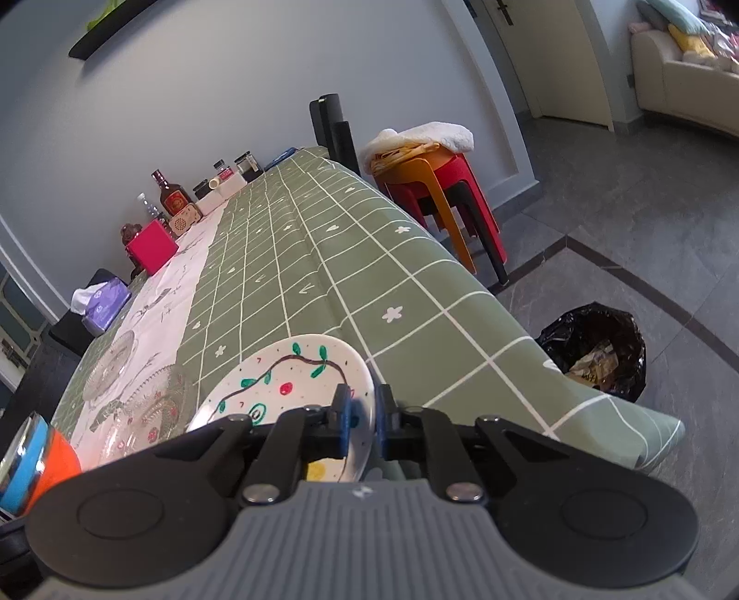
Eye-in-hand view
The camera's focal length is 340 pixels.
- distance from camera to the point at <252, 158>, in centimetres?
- 108.6 centimetres
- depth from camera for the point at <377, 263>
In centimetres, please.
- 27.5 centimetres
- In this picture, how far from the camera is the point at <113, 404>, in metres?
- 0.362 metres
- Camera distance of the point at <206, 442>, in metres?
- 0.072 metres
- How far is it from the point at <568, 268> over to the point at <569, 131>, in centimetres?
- 149.4 centimetres
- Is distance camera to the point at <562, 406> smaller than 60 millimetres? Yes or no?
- No
